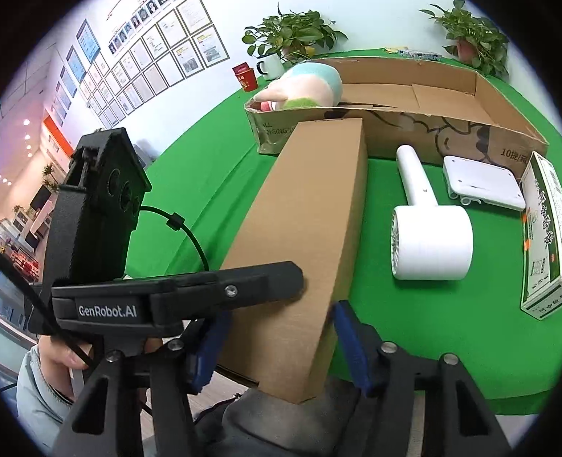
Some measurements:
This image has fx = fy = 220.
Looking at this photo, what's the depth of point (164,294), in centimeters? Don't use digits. six centimetres
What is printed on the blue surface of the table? The table surface is green, not blue.
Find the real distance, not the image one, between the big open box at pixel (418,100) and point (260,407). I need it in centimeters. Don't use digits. sixty centimetres
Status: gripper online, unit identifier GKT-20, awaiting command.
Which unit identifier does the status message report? GKT-20
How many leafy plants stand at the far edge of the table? There are two leafy plants.
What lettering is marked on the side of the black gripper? The word "GenRobot."
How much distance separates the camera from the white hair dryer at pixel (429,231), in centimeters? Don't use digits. twelve centimetres
